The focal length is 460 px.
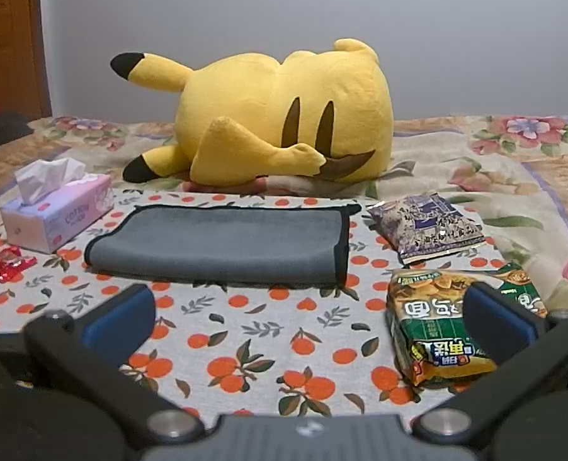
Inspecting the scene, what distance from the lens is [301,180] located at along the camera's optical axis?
31.66 inches

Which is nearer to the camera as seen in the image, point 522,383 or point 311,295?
point 522,383

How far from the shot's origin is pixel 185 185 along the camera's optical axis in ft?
2.66

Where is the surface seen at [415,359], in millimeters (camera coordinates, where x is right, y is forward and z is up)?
(100, 341, -101)

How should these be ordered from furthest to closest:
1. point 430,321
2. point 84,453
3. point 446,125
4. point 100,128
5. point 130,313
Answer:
1. point 100,128
2. point 446,125
3. point 430,321
4. point 130,313
5. point 84,453

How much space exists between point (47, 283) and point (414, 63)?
158.2cm

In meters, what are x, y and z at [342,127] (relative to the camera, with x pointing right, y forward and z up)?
(0.094, 0.729, 0.163)

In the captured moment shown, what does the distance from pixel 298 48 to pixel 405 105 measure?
1.577ft

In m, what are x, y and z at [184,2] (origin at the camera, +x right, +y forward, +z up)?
(-0.420, 1.719, 0.923)

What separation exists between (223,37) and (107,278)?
1.50 metres

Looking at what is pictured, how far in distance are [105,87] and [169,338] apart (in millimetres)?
1838

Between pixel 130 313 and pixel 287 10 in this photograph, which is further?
pixel 287 10

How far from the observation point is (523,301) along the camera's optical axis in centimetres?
36.7

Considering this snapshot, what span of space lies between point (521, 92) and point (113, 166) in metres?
1.54

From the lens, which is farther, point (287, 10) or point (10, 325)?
point (287, 10)

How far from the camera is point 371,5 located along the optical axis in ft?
5.28

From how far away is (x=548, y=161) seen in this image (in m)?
0.84

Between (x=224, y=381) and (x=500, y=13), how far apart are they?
173.1cm

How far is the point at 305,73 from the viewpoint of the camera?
2.496ft

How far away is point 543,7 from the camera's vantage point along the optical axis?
146.6 centimetres

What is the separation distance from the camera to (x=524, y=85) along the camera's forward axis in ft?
5.32

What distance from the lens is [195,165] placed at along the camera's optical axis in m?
0.76

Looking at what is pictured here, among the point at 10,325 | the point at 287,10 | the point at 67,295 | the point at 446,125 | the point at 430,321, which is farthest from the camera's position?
the point at 287,10
